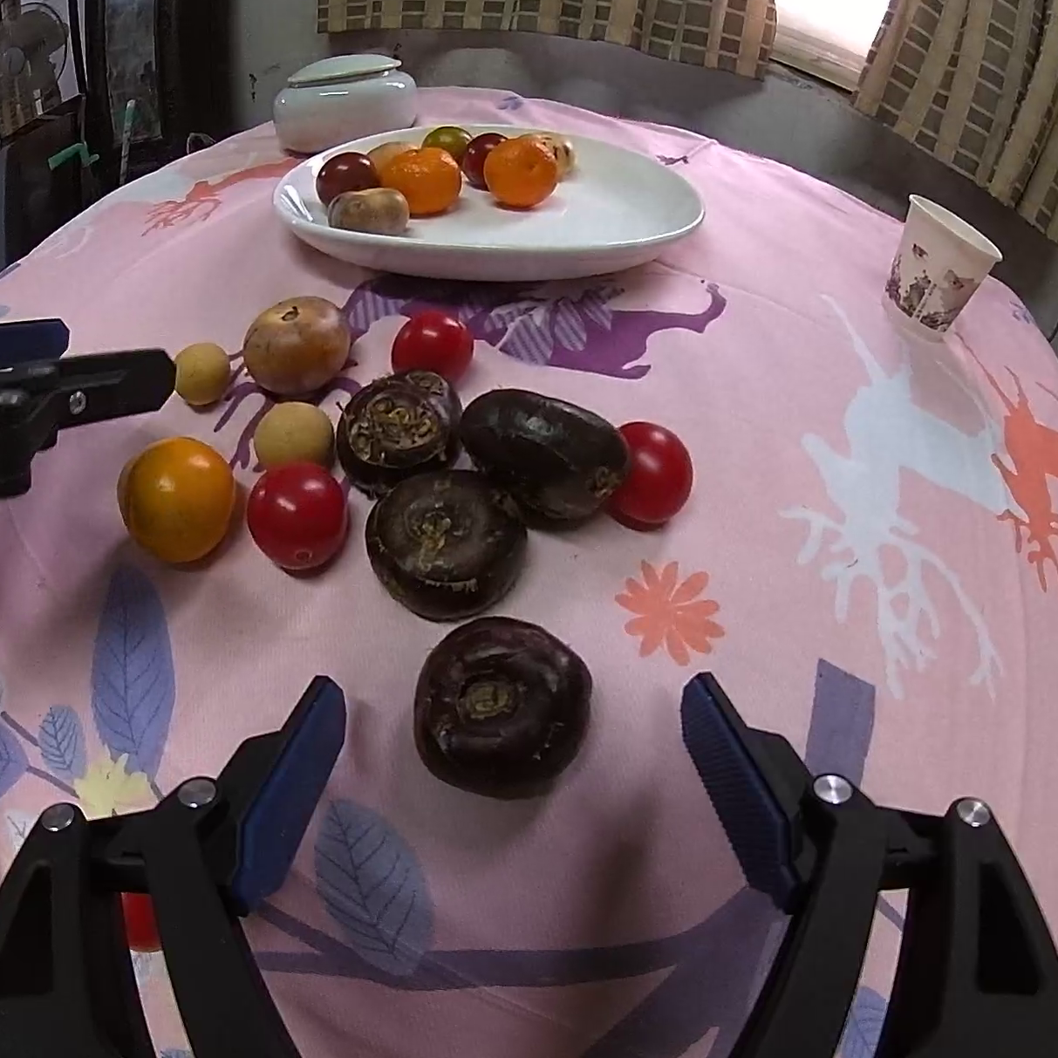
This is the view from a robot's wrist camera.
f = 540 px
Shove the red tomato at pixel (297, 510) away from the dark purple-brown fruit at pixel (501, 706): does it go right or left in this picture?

Left.

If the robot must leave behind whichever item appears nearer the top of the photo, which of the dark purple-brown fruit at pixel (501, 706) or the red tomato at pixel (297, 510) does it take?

The dark purple-brown fruit.

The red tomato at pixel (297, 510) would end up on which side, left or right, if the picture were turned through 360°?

Left.

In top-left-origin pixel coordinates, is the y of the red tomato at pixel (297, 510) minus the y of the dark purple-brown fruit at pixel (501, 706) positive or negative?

Negative.

